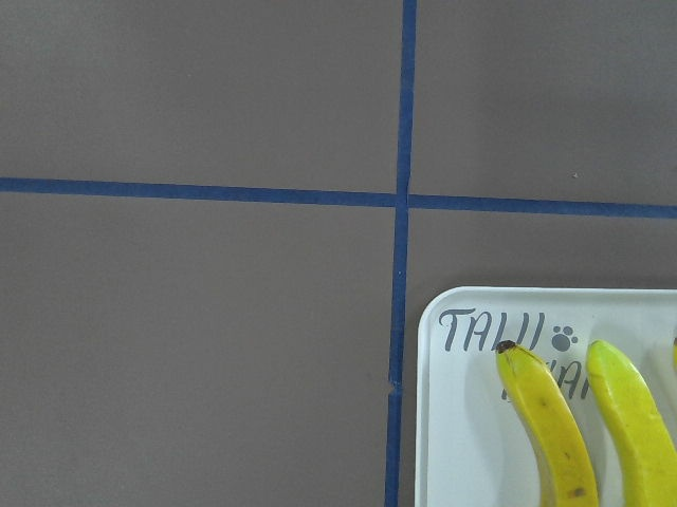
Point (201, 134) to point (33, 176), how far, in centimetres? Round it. 12cm
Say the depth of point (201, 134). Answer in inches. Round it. 14in
